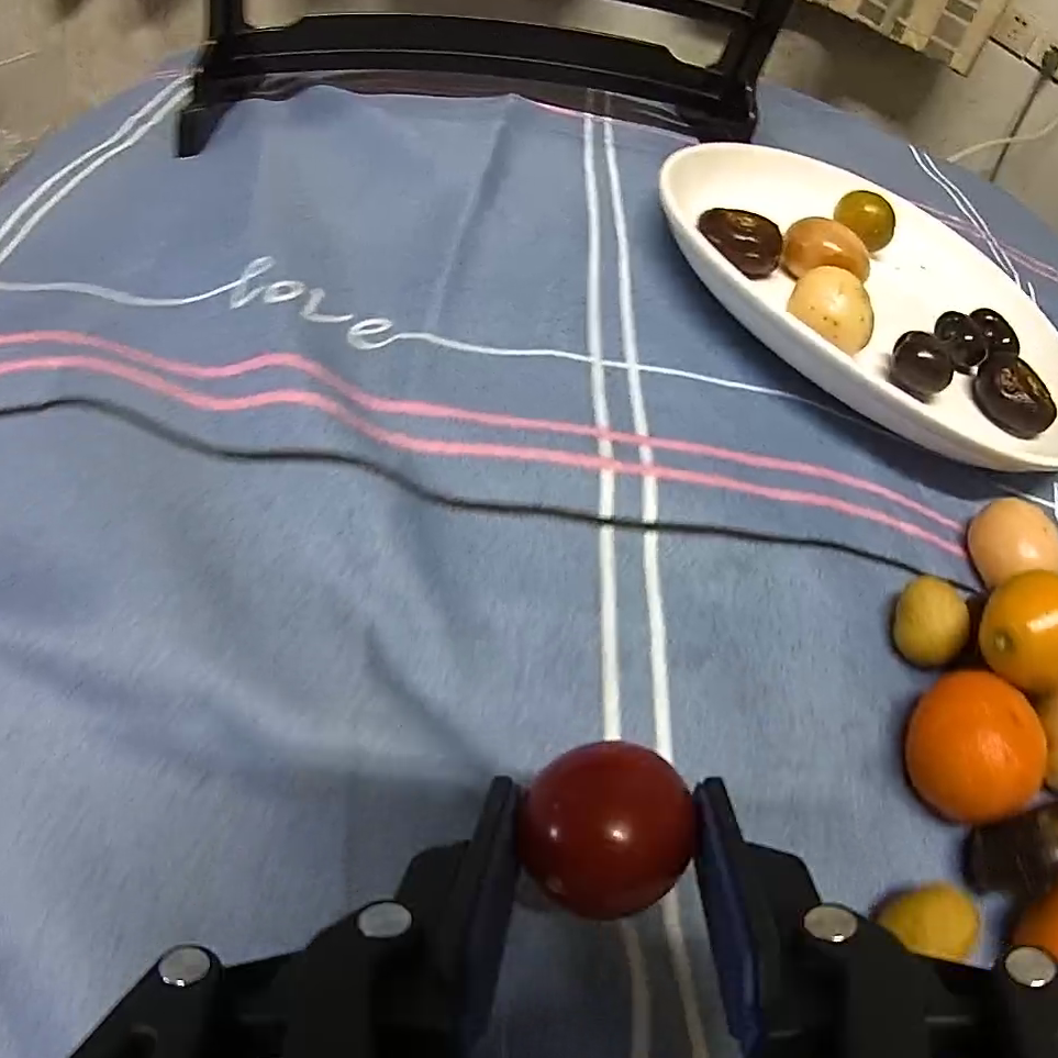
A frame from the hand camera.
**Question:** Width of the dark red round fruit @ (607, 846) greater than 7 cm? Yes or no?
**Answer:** No.

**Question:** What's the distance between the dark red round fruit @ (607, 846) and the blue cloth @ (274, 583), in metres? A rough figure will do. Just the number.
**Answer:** 0.11

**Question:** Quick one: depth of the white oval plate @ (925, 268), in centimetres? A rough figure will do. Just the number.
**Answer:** 35

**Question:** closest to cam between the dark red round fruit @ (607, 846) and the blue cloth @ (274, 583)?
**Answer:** dark red round fruit

